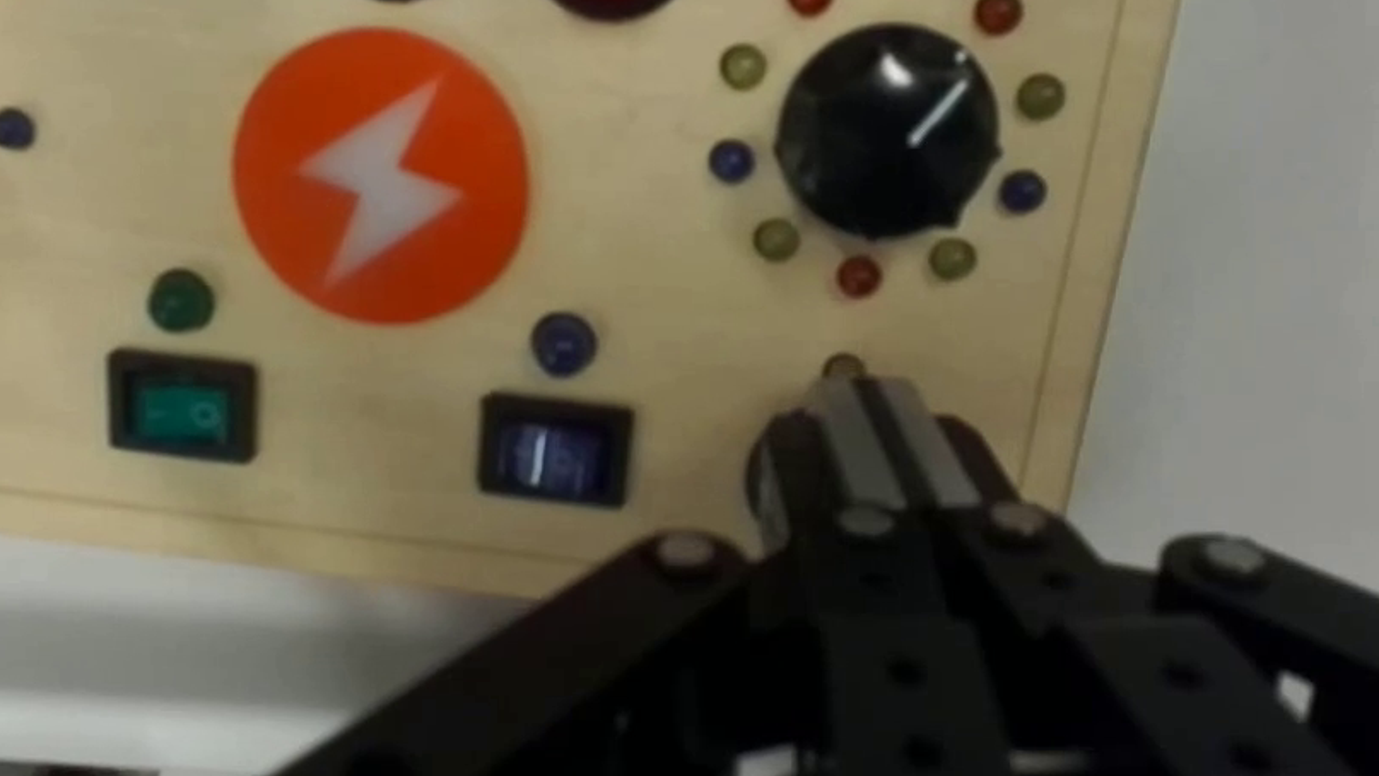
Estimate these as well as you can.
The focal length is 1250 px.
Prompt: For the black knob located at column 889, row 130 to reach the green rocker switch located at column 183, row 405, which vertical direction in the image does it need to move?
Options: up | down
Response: down

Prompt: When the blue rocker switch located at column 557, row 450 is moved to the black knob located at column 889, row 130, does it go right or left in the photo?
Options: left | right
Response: right

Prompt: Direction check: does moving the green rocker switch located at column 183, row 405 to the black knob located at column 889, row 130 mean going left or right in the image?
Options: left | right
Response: right

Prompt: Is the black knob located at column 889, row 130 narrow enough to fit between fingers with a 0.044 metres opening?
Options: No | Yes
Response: Yes

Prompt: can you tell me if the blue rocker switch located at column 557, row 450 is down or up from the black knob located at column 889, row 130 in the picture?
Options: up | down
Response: down

